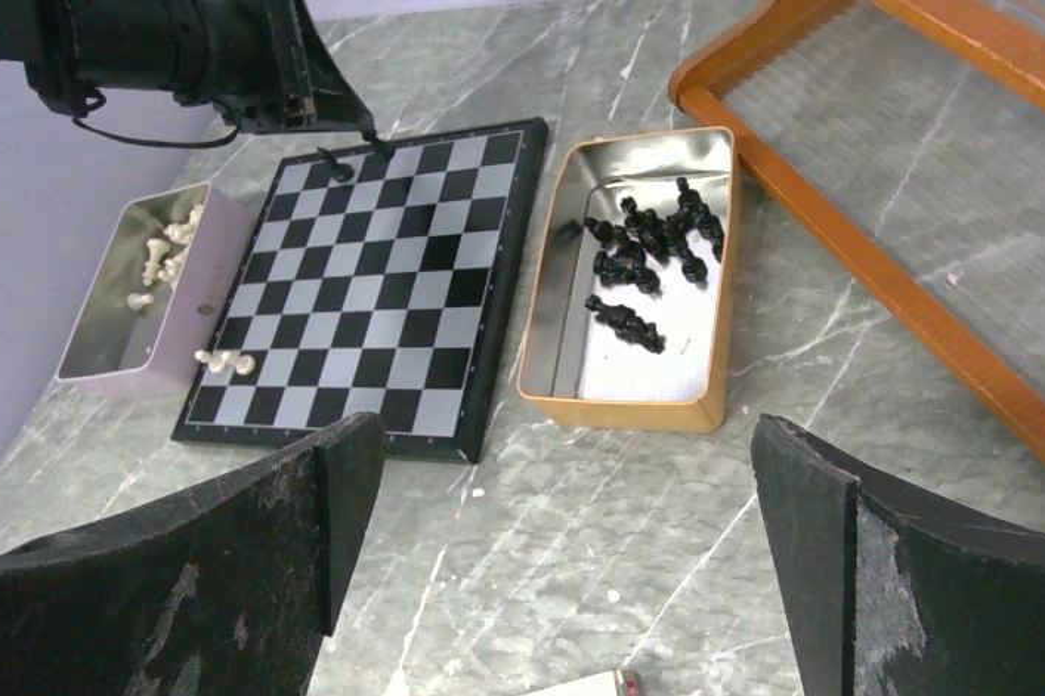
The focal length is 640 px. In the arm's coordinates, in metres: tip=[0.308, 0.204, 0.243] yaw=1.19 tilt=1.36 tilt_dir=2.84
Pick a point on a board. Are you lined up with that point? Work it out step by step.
Board: at (373, 291)
Spot straight below the gripper: (726, 573)
Gap right in the image ≈ -0.251 m
Gap up in the image ≈ 0.220 m
Image right, in the arm's axes = (cos(yaw), sin(yaw)) = (cos(1.19), sin(1.19)) = (0.372, 0.928)
Image up, in the arm's axes = (-sin(yaw), cos(yaw)) = (-0.928, 0.372)
Move = gap right · image right + gap up · image up = -0.251 · (0.372, 0.928) + 0.220 · (-0.928, 0.372) = (-0.298, -0.151) m
Goal = tip + move = (0.308, 0.204) + (-0.298, -0.151) = (0.010, 0.053) m
Distance to move = √((-0.298)² + (-0.151)²) = 0.334 m
Lined up (within 0.02 m)? 0.334 ≥ 0.02, so no
